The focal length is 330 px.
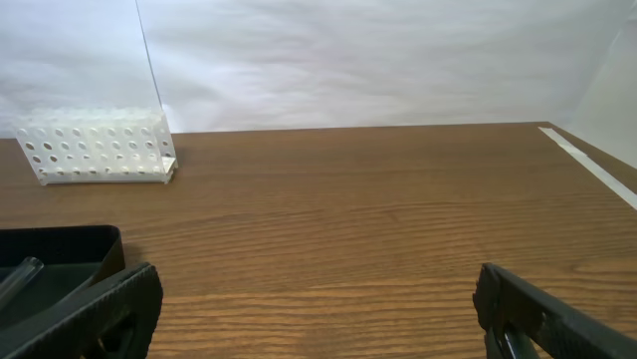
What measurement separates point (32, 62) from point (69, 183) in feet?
0.767

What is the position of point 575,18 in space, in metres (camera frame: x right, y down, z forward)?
(0.454, -0.290, 0.569)

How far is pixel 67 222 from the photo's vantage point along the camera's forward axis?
386 mm

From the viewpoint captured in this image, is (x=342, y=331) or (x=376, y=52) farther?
(x=376, y=52)

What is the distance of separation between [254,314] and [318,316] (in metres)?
0.057

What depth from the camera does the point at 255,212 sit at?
410mm

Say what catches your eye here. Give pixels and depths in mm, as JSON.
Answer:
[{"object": "pale strip", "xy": [586, 160], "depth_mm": 543}]

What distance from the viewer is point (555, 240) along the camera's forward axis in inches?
14.62

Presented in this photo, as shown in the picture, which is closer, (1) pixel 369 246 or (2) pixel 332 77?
(1) pixel 369 246

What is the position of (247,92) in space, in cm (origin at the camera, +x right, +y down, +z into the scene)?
(-12.9, -16.3, 58.4)

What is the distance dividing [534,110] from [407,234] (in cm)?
48.9

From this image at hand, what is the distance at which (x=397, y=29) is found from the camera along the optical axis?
0.551 meters

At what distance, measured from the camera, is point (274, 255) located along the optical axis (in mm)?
346

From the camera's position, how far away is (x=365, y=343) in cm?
26.3

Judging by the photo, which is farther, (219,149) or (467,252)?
(219,149)

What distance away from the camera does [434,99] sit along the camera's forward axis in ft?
2.055

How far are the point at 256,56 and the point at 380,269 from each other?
413mm

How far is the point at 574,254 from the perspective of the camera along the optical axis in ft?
1.153
